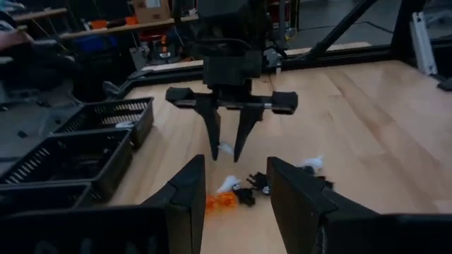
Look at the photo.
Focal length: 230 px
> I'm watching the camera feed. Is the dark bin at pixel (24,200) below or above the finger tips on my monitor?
Below.
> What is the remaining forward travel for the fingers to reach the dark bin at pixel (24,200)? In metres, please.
0.133 metres.
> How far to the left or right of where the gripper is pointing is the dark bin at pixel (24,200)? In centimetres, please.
25.9 centimetres left.
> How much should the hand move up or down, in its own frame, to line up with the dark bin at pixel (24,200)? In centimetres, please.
12.1 centimetres down.
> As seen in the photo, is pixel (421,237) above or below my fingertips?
Below.
